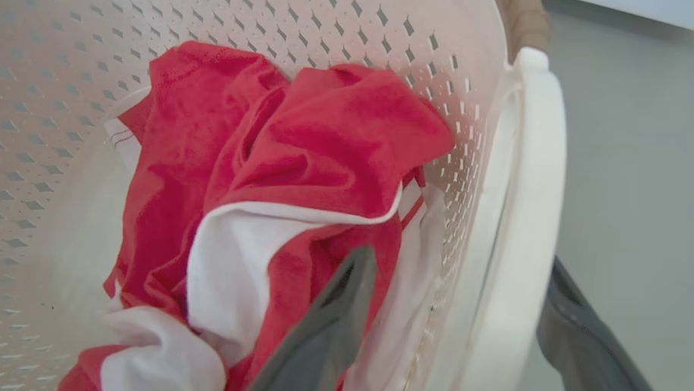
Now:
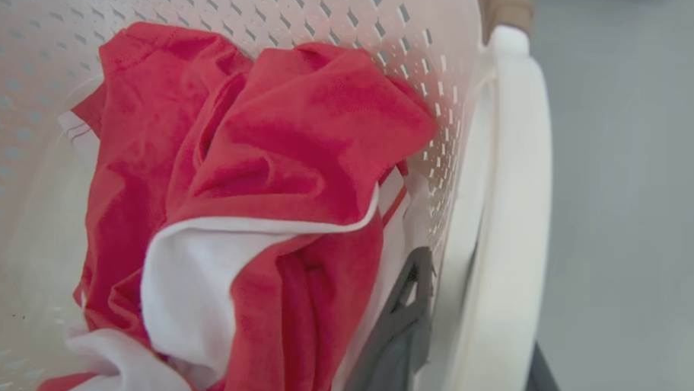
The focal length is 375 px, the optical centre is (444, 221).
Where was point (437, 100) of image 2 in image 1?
[459, 119]
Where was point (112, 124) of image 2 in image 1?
[154, 131]
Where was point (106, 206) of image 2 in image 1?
[146, 203]
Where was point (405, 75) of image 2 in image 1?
[430, 97]
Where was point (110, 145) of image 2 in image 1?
[152, 149]
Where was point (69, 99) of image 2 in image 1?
[117, 107]
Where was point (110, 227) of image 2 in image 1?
[149, 219]
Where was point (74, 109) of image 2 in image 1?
[120, 116]
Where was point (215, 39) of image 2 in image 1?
[258, 59]
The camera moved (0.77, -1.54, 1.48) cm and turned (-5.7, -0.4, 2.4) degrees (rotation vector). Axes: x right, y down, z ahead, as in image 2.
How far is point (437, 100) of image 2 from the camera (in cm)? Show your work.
Same point in image 1: (459, 119)
Lens distortion: small
Without the rotation = (459, 119) rotated by (5.7, 0.4, -2.4) degrees = (457, 77)
Parallax in y = 77 - 100 = -23 px
Pixels from centre = 77 - 221 = -144 px
Depth = (focal length * move down - pixels from centre * move ahead) / parallax = (375 * (-1.54) - (-144) * 1.48) / (-23) = (-577.5 - (-213.12)) / (-23) = -364.38 / (-23) = 15.8 cm
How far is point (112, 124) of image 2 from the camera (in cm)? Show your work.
Same point in image 1: (154, 131)
Lens distortion: too large to triangulate
Depth by eye ≈ 18.2 cm
